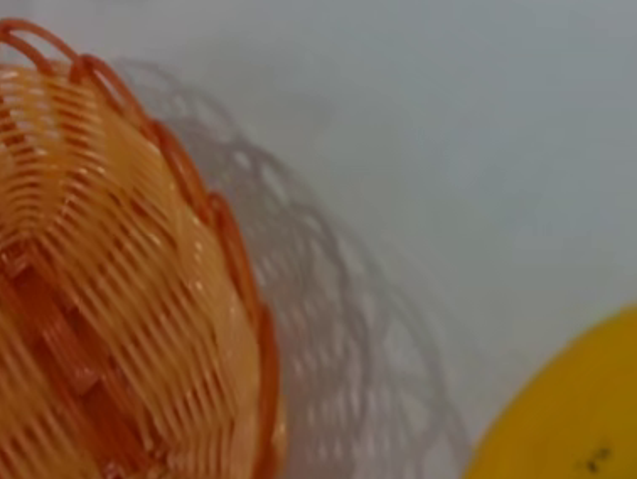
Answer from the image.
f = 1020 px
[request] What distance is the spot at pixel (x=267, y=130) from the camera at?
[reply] about 29.1 cm
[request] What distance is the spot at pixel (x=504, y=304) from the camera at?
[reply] about 24.1 cm
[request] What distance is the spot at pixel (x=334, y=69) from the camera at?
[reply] about 29.0 cm
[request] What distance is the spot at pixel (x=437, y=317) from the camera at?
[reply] about 24.7 cm
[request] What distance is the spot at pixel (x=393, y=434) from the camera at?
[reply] about 24.0 cm
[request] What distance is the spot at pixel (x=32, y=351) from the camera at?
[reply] about 28.6 cm
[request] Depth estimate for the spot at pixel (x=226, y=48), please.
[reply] about 31.0 cm
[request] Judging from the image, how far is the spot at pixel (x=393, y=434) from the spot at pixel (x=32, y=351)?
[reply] about 10.8 cm
